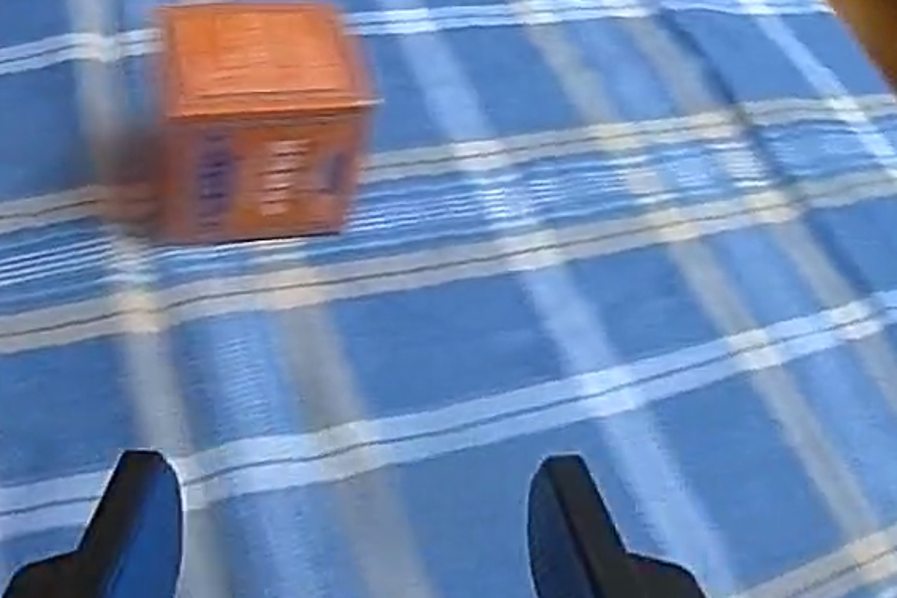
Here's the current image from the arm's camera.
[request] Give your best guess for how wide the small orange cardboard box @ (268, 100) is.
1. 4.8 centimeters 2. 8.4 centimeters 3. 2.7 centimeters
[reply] 1.
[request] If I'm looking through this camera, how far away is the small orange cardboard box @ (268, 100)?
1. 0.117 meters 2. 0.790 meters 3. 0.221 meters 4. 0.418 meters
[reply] 3.
